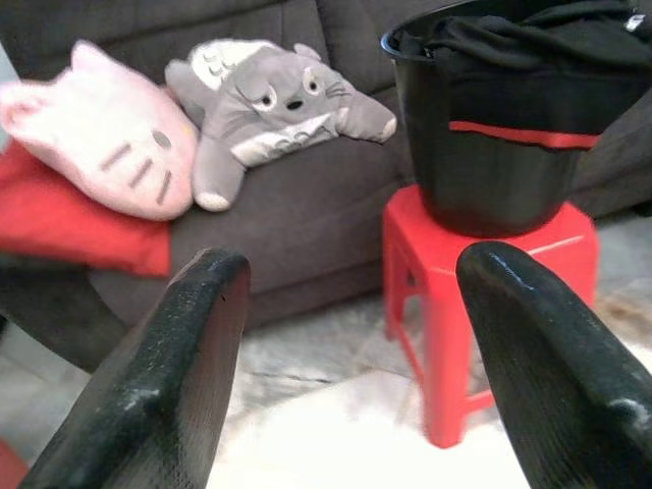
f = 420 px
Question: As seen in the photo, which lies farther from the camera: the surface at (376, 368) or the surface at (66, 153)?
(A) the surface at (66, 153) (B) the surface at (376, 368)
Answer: (B) the surface at (376, 368)

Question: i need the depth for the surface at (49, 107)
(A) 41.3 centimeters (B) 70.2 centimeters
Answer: (B) 70.2 centimeters

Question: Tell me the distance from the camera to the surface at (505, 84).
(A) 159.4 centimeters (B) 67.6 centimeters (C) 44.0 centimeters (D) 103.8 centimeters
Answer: (C) 44.0 centimeters

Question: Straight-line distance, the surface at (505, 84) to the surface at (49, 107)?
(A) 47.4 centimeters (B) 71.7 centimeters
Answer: (B) 71.7 centimeters

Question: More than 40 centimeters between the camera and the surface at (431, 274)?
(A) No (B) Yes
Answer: (B) Yes

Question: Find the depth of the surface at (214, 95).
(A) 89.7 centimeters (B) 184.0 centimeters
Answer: (A) 89.7 centimeters

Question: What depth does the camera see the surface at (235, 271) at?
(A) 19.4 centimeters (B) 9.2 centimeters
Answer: (B) 9.2 centimeters

